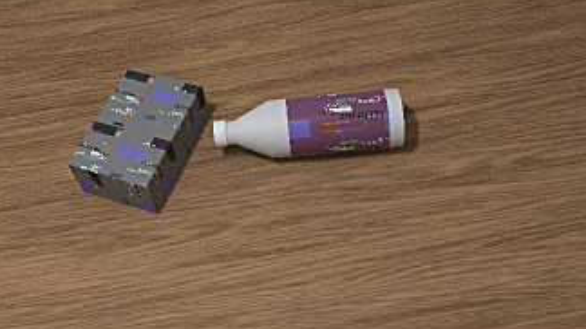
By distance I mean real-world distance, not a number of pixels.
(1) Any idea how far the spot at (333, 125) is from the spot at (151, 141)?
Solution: 19.9cm
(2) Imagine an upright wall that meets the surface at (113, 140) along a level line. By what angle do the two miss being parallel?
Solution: 90°
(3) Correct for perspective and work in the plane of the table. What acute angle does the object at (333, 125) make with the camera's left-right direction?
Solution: 4°
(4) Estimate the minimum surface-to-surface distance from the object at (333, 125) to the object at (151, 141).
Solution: 2.6cm
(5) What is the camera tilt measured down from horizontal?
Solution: 56°
